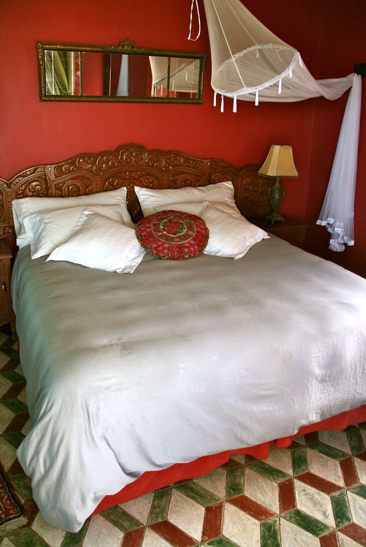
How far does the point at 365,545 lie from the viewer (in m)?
2.04

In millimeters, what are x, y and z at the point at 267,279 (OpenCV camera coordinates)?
(506, 34, 2861)

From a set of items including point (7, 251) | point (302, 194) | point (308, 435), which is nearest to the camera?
point (308, 435)

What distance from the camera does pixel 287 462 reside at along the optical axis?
249 centimetres

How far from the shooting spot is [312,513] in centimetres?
219

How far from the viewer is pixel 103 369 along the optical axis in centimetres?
198

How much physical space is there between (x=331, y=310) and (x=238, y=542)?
1181mm

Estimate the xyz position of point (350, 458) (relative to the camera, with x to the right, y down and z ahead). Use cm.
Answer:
(89, 99, 254)

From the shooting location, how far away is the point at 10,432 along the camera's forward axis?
2607 millimetres

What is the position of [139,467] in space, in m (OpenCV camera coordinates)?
(-0.18, 0.82, 2.00)

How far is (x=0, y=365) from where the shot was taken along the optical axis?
3.18 meters

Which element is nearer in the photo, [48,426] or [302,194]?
[48,426]

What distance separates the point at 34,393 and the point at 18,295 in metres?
0.98

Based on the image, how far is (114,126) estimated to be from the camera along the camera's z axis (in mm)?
3662

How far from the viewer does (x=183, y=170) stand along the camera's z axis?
3.98m

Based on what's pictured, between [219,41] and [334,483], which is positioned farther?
[219,41]

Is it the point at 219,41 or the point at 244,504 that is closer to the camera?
the point at 244,504

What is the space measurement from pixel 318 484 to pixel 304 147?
3.03m

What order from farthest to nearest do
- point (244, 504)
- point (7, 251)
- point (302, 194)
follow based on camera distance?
point (302, 194), point (7, 251), point (244, 504)

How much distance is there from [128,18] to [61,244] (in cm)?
173

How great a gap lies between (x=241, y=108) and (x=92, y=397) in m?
3.00

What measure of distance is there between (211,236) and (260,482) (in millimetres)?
1592

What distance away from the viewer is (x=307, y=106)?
4.27 m
